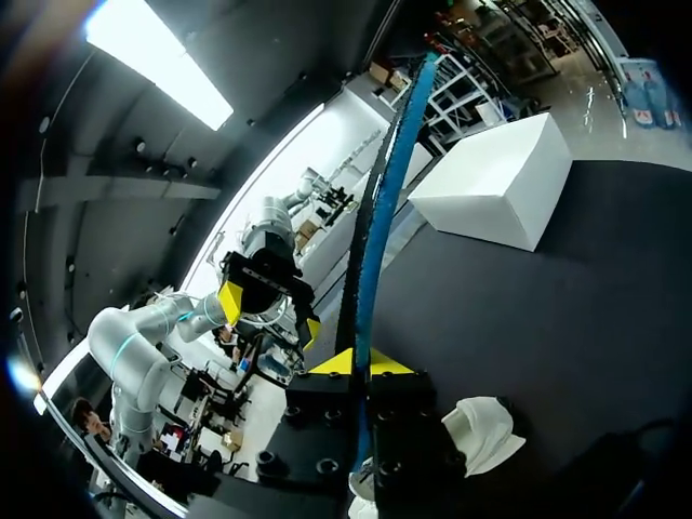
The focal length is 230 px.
the spot at [266, 221] camera distance: 348 millimeters
depth excess of the spot at [454, 208] over the spot at [494, 310]: 119 millimeters
d(the spot at [384, 304], the spot at [452, 122]): 3948 millimeters
